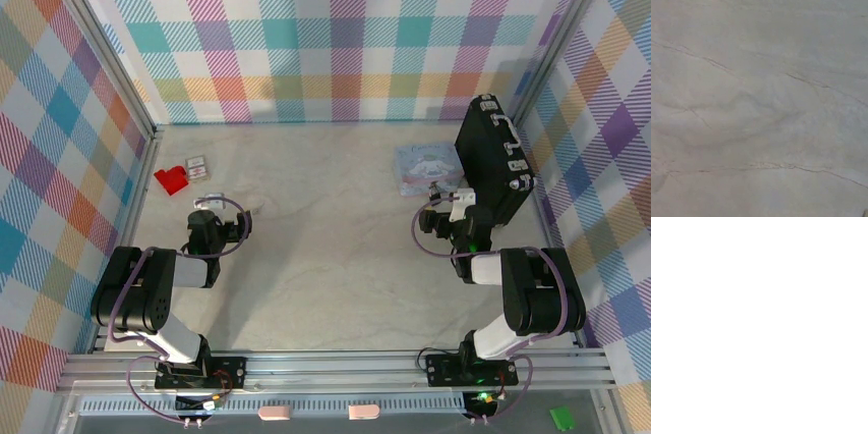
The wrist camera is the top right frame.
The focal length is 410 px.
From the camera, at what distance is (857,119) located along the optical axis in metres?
0.226

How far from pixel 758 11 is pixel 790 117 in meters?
0.093

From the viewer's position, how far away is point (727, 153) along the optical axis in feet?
0.624

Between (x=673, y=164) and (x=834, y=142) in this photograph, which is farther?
(x=834, y=142)

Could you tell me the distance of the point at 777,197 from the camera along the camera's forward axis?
0.179m

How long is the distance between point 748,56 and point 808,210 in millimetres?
101

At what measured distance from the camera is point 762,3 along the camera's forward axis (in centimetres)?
28.8

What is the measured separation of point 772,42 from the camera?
0.259m

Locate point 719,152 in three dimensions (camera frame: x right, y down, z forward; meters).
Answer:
(-0.018, 0.020, 0.190)

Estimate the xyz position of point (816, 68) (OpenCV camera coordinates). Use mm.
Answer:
(31, -22, 249)

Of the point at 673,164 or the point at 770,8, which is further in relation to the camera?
the point at 770,8

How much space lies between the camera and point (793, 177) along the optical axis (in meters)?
0.190

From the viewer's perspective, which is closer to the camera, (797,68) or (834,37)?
(797,68)

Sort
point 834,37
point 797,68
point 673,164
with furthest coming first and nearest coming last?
point 834,37, point 797,68, point 673,164

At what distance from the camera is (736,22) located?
267 mm

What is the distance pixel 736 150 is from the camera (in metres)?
0.193

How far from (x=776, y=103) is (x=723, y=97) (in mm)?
28

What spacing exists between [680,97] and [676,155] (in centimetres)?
3.8

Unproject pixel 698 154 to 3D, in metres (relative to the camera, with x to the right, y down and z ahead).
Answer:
(-0.027, 0.021, 0.186)

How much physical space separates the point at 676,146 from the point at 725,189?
0.031 meters

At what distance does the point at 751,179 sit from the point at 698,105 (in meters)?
0.050

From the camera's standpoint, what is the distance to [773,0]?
0.961 feet

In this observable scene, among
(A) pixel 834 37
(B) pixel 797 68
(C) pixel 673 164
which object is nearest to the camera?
(C) pixel 673 164
